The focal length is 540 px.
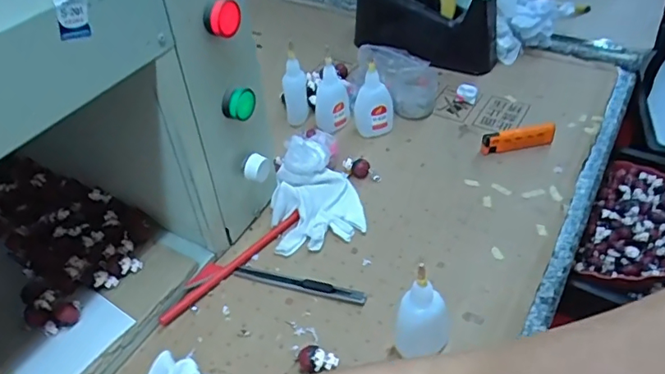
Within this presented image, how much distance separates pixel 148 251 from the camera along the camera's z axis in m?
0.50

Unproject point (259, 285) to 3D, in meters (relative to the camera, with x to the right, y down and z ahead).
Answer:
(-0.067, 0.089, 0.489)

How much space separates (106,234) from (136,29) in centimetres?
22.4

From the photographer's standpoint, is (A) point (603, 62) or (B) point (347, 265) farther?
(A) point (603, 62)

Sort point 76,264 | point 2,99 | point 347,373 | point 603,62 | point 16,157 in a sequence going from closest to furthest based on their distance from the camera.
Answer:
point 347,373, point 2,99, point 76,264, point 16,157, point 603,62

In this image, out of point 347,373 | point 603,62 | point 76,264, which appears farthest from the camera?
point 603,62

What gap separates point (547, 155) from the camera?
588 millimetres

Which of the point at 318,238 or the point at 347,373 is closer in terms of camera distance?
the point at 347,373

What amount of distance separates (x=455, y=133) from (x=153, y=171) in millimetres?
350

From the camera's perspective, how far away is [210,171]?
1.521 feet

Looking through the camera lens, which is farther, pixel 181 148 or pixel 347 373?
pixel 181 148

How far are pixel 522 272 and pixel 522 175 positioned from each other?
0.392 feet

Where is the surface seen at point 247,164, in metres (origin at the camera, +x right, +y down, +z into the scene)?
(-0.079, -0.021, 0.498)

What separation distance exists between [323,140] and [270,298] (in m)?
0.20

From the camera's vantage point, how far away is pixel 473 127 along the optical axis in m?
0.64

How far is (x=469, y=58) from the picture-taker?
0.77 metres

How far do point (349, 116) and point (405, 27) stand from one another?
0.22 meters

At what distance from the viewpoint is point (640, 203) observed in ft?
2.43

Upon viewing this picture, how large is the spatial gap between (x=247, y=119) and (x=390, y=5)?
1.340 feet

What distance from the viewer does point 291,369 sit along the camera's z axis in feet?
1.39

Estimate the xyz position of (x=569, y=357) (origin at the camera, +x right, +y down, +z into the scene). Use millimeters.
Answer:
(101, 72, 228)

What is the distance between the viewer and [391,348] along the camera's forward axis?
432mm

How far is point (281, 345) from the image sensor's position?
44.3cm
